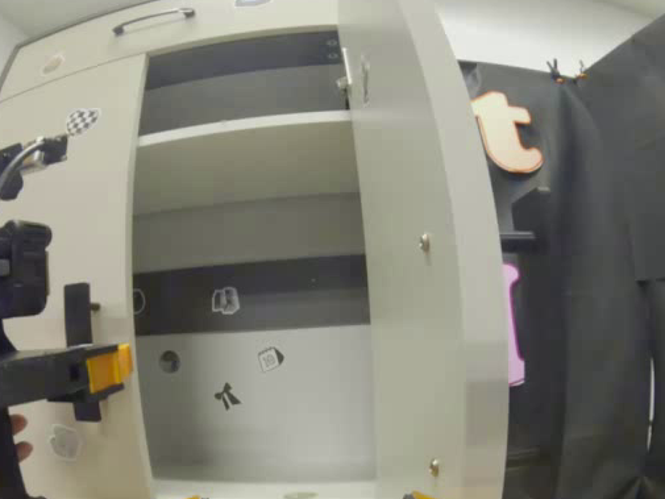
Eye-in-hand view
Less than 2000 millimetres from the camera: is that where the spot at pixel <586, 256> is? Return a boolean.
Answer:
True
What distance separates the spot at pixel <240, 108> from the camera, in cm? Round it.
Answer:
64 centimetres
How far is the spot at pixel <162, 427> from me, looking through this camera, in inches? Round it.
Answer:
25 inches
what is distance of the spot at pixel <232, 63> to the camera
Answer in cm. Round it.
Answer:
52 centimetres
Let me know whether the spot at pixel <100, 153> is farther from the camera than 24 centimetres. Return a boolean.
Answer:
True
